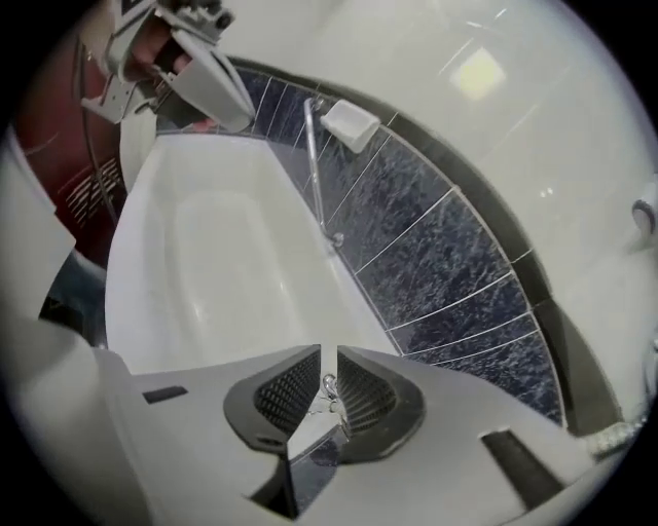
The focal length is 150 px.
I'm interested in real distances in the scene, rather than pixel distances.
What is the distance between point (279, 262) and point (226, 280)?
21.8 centimetres

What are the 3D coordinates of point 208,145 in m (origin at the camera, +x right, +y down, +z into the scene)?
(-0.702, -0.695, 0.608)

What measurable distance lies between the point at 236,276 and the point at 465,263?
726 millimetres

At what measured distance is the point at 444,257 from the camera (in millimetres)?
333

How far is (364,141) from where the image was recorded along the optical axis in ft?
1.300

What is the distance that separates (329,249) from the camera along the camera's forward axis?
615mm

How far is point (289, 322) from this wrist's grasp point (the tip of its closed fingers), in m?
0.490

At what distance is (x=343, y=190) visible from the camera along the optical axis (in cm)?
51.4

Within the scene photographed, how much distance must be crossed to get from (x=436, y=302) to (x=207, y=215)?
954mm

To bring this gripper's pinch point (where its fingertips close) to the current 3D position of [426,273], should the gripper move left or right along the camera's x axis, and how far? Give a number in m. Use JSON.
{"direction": "right", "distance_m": 0.259}

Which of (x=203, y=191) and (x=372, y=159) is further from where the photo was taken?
(x=203, y=191)

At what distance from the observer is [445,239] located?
0.322m

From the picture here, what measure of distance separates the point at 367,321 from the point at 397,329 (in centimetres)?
10.5

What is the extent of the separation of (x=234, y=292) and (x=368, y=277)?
19.42 inches

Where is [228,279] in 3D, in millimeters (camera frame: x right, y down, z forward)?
(-393, 50, 532)

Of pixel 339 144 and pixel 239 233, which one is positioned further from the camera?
pixel 239 233

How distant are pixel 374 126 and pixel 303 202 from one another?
1.449 feet

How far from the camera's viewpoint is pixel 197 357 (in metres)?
0.391

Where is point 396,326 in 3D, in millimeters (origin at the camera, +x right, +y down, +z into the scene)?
(217, 198, 478)

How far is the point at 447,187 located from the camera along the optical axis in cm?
28.7

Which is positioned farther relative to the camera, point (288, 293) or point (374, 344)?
point (288, 293)

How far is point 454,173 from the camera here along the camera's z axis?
0.264 metres

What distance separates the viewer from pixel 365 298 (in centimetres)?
55.3

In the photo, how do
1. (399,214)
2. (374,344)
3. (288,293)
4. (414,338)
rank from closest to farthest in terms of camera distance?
(399,214) → (414,338) → (374,344) → (288,293)

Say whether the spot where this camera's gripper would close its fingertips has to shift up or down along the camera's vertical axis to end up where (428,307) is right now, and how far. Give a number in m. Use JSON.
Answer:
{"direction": "down", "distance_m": 0.062}

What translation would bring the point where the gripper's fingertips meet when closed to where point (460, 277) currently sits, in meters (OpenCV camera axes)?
(0.318, -0.027, 0.206)

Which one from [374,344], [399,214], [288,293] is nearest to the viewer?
[399,214]
